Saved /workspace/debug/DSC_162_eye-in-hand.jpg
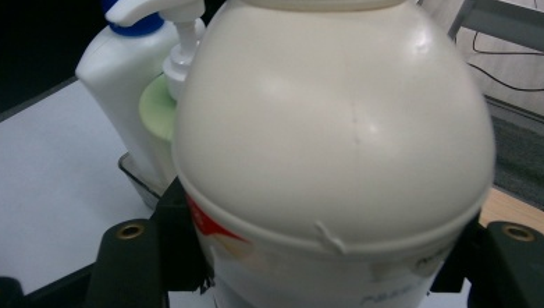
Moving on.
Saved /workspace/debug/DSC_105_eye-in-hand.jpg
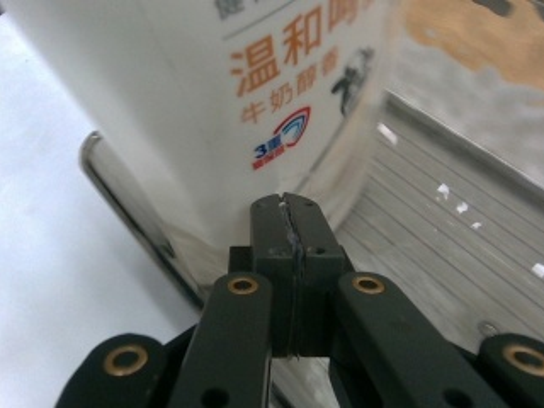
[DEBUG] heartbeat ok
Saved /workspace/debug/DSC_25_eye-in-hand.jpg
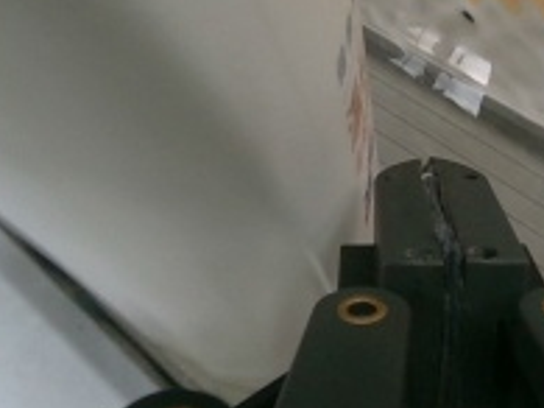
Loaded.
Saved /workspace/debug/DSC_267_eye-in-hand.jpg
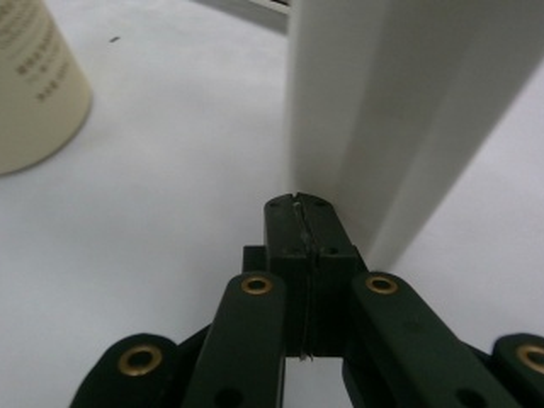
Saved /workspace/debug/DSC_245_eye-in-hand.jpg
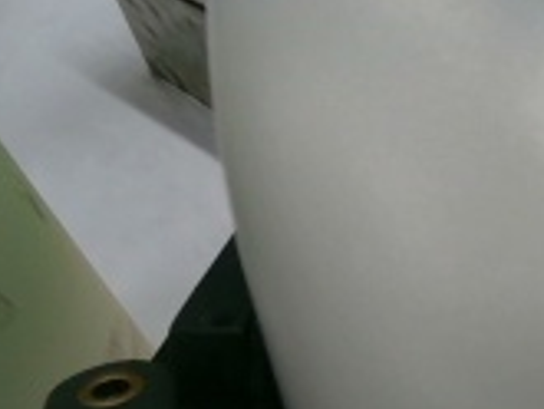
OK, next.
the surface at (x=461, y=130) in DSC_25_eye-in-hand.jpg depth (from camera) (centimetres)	22.4
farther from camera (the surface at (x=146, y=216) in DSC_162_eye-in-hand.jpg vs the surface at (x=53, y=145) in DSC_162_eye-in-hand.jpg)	surface at (x=53, y=145) in DSC_162_eye-in-hand.jpg
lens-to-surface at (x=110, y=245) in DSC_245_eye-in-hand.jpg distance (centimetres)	33.7
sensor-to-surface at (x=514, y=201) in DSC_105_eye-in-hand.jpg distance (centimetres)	17.7
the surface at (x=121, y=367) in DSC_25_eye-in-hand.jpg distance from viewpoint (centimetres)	20.9
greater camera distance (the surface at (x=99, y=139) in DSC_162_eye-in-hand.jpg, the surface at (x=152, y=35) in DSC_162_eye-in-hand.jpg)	surface at (x=99, y=139) in DSC_162_eye-in-hand.jpg
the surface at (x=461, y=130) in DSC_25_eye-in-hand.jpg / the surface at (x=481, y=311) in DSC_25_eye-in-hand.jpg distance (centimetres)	15.9
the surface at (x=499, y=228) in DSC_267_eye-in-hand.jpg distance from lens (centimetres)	14.6
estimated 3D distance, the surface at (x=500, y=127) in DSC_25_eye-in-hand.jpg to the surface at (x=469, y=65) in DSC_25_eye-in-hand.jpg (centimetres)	2.7
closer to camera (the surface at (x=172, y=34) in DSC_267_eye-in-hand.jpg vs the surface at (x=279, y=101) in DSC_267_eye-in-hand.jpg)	surface at (x=279, y=101) in DSC_267_eye-in-hand.jpg
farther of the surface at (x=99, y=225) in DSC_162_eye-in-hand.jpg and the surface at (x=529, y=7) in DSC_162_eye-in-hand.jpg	surface at (x=529, y=7) in DSC_162_eye-in-hand.jpg
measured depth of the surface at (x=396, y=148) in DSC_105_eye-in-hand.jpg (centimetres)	19.6
